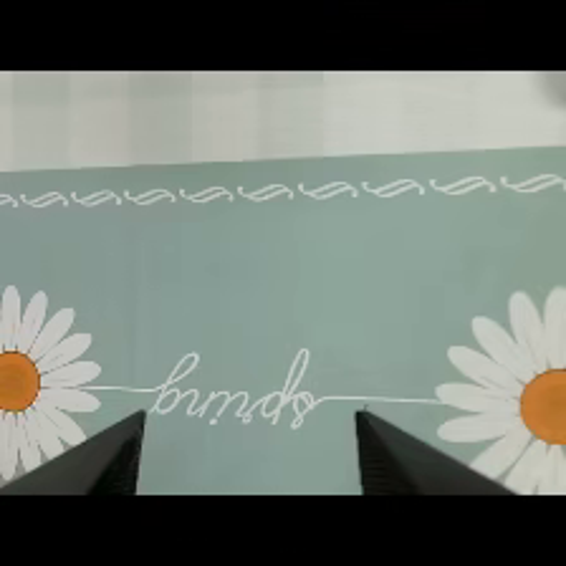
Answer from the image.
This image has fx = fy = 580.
farther one between the spot at x=97, y=279 and the spot at x=506, y=317: the spot at x=97, y=279
camera-to-spot at x=59, y=127 distance: 370 millimeters
the spot at x=59, y=127 distance from the spot at x=506, y=317: 290 millimeters
line length the spot at x=34, y=266 to the spot at x=54, y=221: 32 millimeters
true distance the spot at x=178, y=188 to the spot at x=97, y=279: 75 millimeters
range to the spot at x=178, y=188: 350 millimeters
